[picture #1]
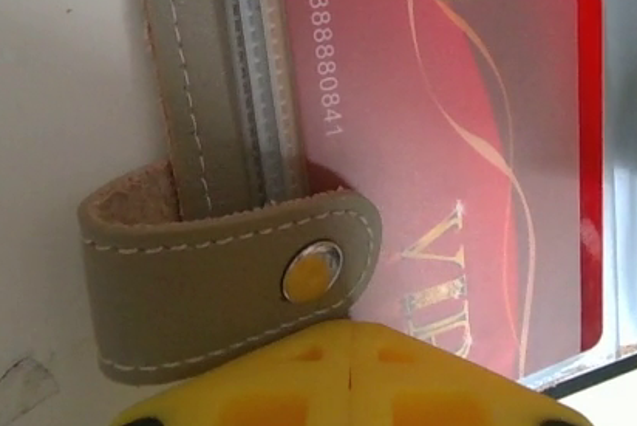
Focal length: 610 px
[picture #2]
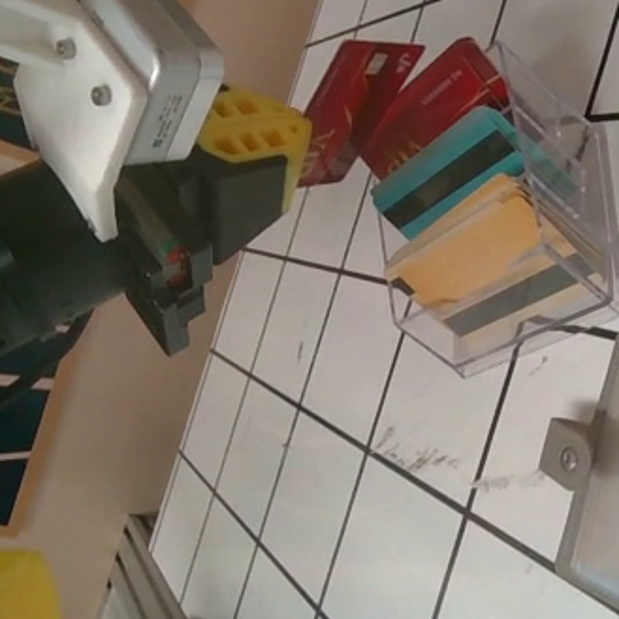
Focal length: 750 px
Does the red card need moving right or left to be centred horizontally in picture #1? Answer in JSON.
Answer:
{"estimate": "left"}
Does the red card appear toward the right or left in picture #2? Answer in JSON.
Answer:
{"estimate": "right"}
